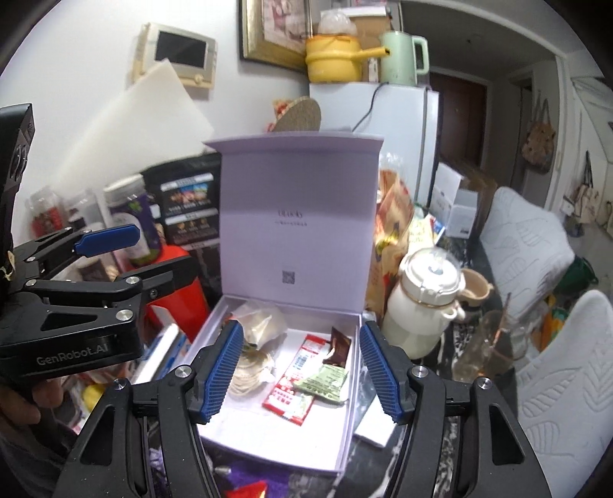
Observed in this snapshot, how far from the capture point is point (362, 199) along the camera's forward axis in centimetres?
28.9

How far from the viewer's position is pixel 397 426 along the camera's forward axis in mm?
232

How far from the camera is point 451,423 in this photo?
218mm

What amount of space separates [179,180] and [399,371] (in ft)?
1.195

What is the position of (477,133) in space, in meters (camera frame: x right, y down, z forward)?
(2.581, -1.883, 2.354)

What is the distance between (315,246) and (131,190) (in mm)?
252

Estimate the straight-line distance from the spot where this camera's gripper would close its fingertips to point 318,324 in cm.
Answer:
23.5

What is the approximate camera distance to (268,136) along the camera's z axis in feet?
0.823

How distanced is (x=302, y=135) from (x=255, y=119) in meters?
0.560

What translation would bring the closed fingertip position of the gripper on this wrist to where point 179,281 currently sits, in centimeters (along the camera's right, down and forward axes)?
(-7.0, -2.5, -1.0)

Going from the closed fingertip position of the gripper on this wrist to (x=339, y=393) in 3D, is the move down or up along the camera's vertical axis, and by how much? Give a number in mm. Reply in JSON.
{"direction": "down", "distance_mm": 133}

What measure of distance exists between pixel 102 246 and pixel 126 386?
129 mm

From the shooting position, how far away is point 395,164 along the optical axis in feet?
1.904

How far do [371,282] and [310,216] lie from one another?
128 mm

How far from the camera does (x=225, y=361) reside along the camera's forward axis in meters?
0.092

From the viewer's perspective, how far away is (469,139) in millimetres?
2488

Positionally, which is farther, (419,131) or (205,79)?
(419,131)

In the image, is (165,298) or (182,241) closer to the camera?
(165,298)

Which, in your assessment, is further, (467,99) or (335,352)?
(467,99)

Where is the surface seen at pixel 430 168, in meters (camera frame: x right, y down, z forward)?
(0.491, -0.353, 0.754)

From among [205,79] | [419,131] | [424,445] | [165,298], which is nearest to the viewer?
[424,445]

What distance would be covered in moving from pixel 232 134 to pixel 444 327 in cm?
69.4

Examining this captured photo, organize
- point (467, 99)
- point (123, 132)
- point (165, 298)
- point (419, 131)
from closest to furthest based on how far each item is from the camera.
point (165, 298)
point (123, 132)
point (419, 131)
point (467, 99)

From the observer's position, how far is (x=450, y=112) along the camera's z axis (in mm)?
2423

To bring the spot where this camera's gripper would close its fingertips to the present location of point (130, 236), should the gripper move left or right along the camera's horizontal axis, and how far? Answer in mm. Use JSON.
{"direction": "left", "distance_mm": 142}

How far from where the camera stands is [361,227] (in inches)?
11.74

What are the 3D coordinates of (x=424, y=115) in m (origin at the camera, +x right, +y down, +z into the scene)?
(0.448, -0.530, 0.653)
